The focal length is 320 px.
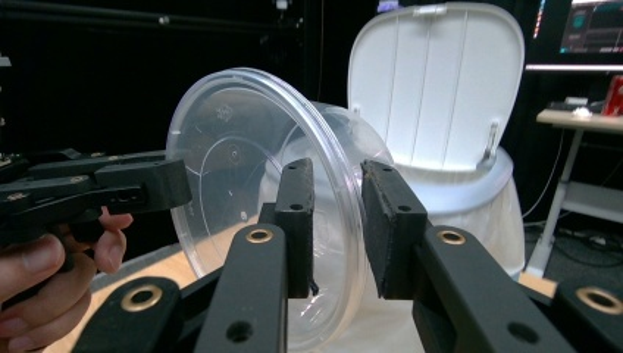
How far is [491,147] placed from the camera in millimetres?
289

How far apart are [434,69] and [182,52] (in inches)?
38.32

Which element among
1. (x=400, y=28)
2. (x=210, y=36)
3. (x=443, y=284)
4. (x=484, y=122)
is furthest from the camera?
(x=210, y=36)

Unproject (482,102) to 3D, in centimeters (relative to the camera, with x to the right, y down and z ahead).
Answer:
(15.6, -6.7, 28.9)

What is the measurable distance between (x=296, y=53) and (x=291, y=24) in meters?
0.126

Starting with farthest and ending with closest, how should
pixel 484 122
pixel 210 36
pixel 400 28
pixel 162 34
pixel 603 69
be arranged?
1. pixel 603 69
2. pixel 210 36
3. pixel 162 34
4. pixel 400 28
5. pixel 484 122

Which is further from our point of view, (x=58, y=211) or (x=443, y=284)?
(x=58, y=211)

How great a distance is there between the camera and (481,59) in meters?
0.283

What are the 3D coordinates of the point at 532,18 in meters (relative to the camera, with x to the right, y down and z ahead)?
(1.021, -0.727, 1.459)

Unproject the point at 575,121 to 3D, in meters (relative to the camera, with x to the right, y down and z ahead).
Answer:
(0.953, -0.198, 1.143)

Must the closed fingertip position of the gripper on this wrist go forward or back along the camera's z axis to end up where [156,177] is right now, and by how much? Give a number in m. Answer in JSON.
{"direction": "forward", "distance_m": 0.039}

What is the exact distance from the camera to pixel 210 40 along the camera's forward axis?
1.126 m

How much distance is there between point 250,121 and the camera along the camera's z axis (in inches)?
6.03

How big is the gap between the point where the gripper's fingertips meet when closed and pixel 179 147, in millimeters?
101

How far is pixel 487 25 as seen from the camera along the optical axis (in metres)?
0.274

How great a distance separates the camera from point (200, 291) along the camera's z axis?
0.209 feet

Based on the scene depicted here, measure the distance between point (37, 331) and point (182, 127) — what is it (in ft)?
0.471

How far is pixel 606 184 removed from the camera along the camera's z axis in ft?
4.958

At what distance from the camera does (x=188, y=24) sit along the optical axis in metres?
1.041

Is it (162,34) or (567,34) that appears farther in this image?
(567,34)

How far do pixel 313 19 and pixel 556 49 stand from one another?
3.593 ft

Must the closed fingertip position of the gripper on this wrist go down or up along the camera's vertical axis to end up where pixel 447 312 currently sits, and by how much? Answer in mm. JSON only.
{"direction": "down", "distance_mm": 19}

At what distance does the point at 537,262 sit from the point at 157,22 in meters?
1.834

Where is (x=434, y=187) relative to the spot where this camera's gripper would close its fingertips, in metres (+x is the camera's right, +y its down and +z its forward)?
(0.115, 0.005, 0.208)

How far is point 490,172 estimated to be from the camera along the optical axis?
11.06 inches

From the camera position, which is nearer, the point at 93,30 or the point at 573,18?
the point at 93,30

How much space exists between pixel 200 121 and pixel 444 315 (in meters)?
0.142
